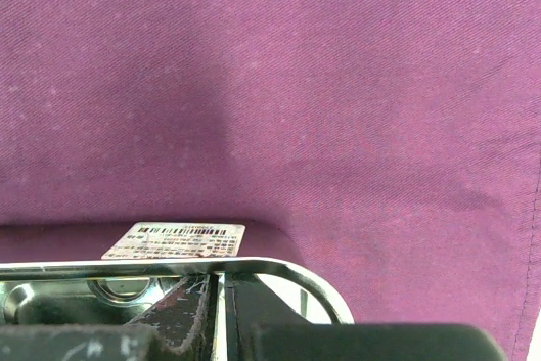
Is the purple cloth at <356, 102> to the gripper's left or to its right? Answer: Right, no doubt.
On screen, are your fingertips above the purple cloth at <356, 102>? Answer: No.
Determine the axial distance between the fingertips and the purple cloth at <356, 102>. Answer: Close to 2.9 cm.
